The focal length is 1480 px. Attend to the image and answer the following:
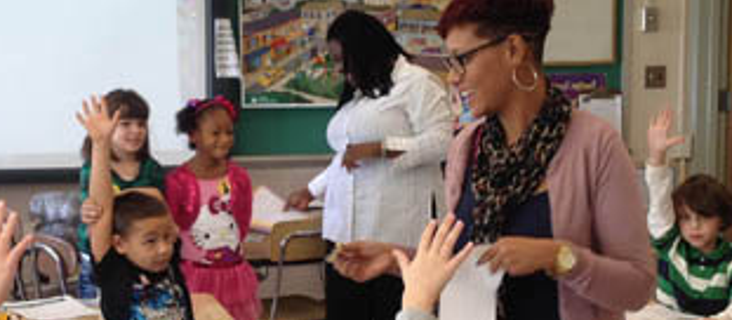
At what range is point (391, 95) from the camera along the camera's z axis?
4.95 metres

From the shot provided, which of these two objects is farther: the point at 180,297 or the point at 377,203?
the point at 377,203

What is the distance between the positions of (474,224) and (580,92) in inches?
200

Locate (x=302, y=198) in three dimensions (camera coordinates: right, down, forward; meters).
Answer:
(-0.26, 0.16, 6.04)

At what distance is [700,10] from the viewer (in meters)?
7.38

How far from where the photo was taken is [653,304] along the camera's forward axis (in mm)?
4550

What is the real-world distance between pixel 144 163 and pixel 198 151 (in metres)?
0.39

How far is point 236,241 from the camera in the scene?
208 inches

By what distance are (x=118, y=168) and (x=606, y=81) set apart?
11.0 ft

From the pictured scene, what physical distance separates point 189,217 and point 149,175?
0.27 meters

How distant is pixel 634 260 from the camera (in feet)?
8.11

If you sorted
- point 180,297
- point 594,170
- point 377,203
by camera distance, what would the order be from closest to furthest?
point 594,170 → point 180,297 → point 377,203

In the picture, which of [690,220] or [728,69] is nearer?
[690,220]

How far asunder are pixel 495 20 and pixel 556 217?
344 mm

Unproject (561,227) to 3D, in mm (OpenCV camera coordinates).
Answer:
(324, 112, 2481)

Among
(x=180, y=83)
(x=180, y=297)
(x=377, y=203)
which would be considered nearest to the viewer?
(x=180, y=297)

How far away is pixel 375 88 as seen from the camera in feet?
16.2

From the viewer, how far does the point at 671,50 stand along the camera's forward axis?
756 cm

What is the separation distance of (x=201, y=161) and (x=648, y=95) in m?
3.07

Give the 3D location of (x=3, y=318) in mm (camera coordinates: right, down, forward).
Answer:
(-1098, 481, 4452)

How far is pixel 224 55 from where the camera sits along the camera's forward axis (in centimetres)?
699

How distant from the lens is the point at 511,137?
256cm

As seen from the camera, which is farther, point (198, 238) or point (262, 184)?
point (262, 184)
